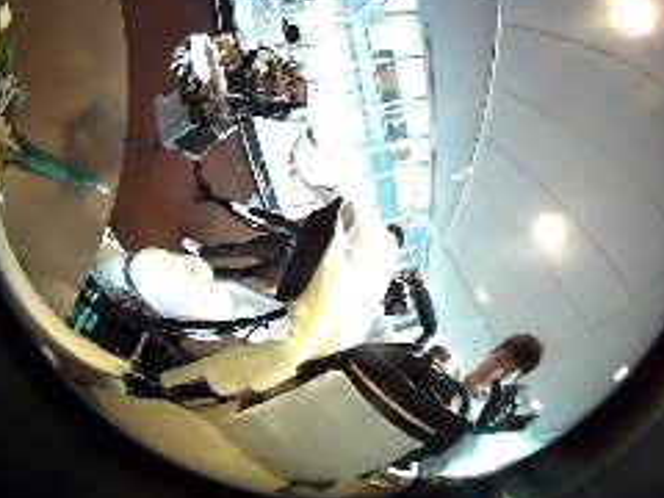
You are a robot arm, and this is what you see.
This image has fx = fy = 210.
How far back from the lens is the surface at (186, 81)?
The surface at (186, 81) is at a depth of 15.3 cm.
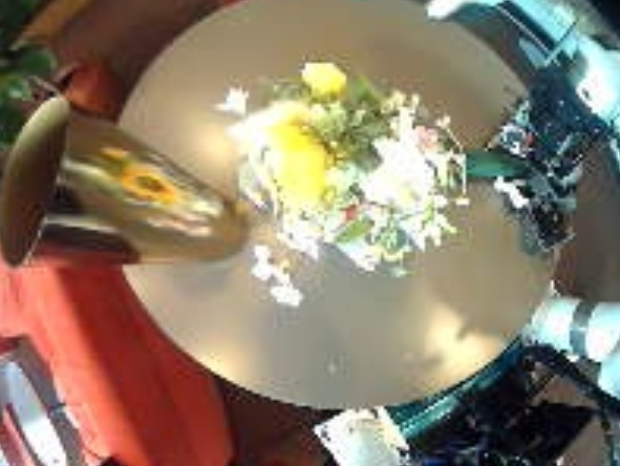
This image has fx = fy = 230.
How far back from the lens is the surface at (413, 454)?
The surface at (413, 454) is at a depth of 32.5 cm.
